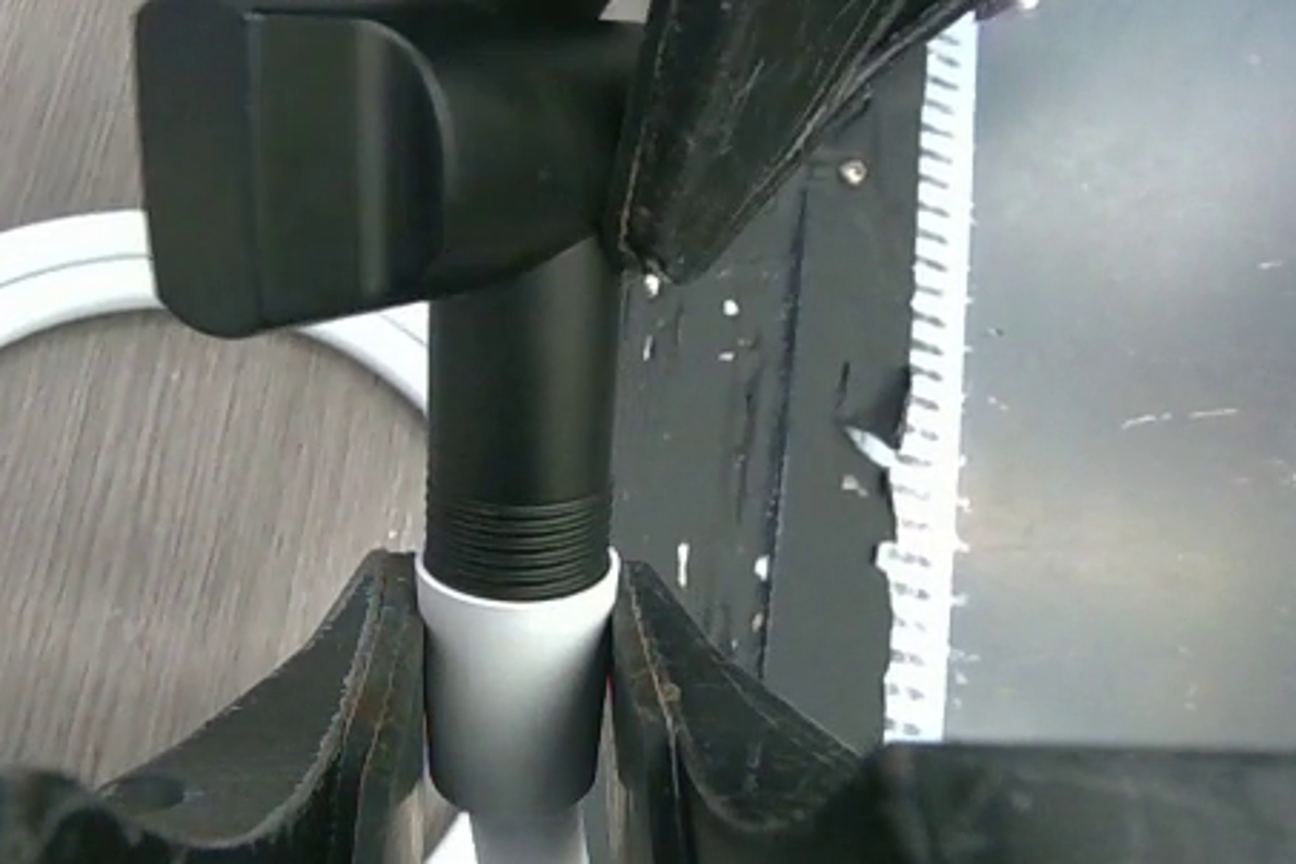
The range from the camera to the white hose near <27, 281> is 29 centimeters.
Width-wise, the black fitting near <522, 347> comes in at 2 centimeters.
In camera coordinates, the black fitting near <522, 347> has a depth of 11 centimeters.
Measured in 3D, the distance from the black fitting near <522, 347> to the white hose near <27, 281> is 23 centimeters.
